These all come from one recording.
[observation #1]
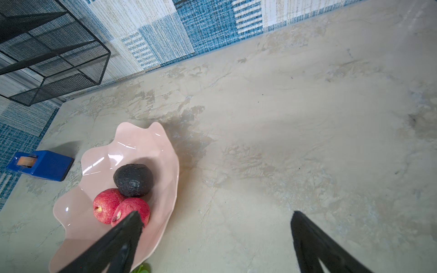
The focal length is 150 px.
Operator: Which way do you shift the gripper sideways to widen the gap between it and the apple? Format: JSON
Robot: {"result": "right"}
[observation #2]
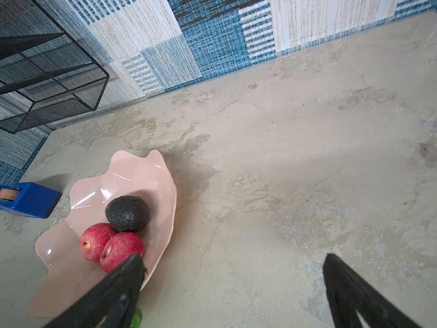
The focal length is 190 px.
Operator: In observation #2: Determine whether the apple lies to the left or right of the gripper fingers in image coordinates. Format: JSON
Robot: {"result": "left"}
